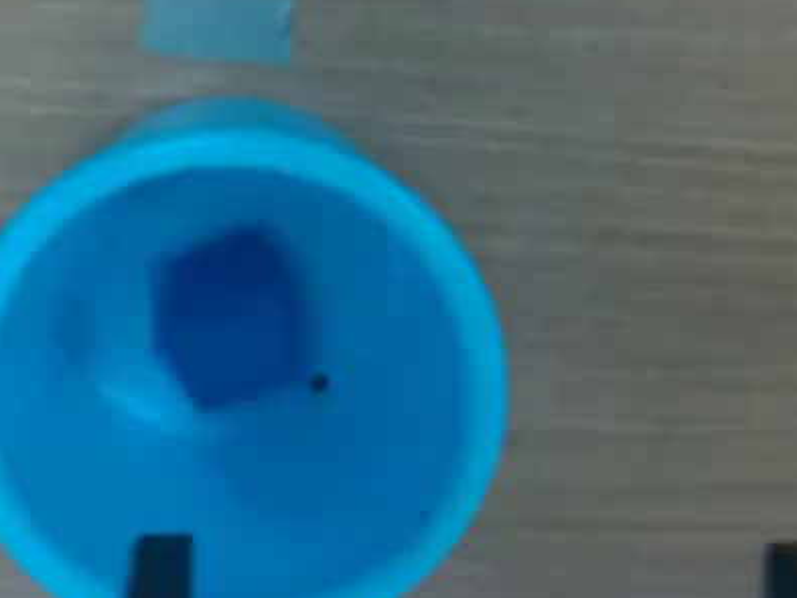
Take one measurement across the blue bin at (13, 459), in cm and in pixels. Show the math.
Actual size ≈ 9.8 cm
Edges: (34, 196), (418, 580)
Apparent size = √((418 - 34)² + (580 - 196)²) = 543 px
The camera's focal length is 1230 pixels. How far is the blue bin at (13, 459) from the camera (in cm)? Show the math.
Depth = focal length · actual size / apparent size = 1230 · 9.8 / 543 = 22.2 cm
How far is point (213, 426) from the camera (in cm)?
29.1
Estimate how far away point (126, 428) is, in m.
0.285
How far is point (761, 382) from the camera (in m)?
0.297
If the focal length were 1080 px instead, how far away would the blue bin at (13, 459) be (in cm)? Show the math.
Depth = focal length · actual size / apparent size = 1080 · 9.8 / 543 = 19.5 cm
